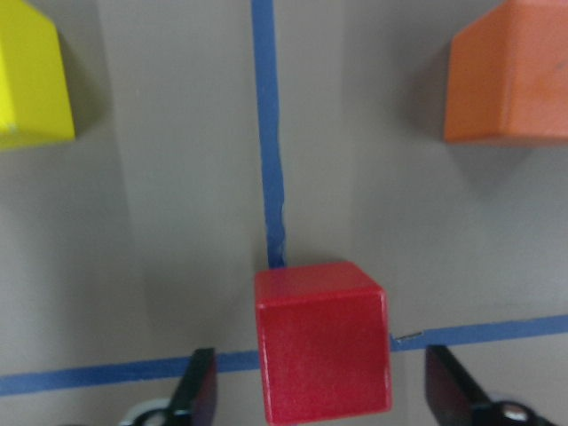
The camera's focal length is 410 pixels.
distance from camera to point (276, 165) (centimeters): 19.3
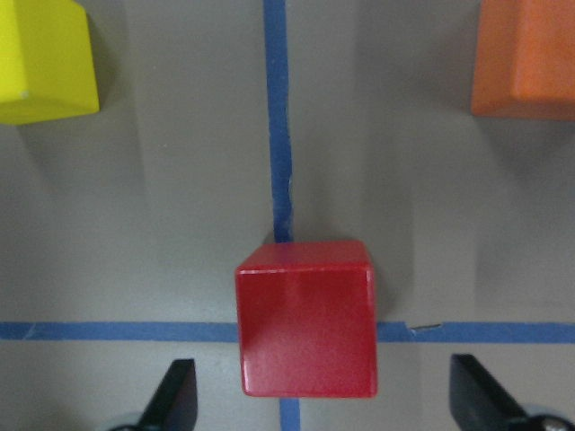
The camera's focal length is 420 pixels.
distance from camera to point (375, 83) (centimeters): 18.2
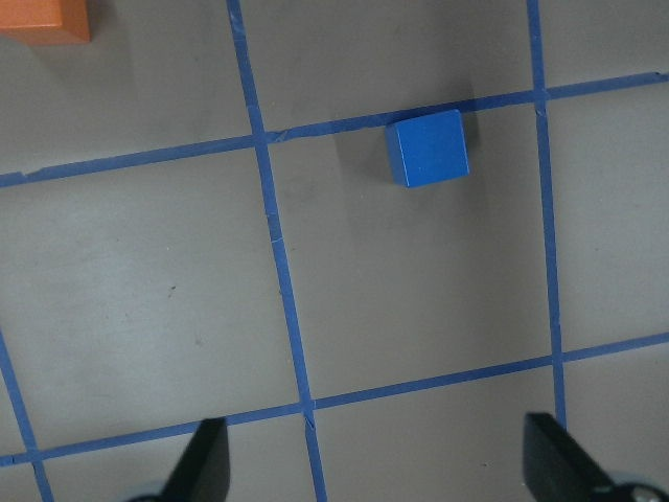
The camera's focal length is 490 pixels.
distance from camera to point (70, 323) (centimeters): 41.3
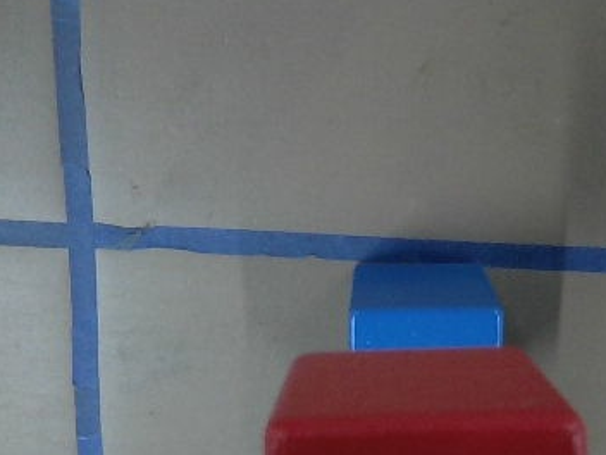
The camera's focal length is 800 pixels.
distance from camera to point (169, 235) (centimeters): 30.4
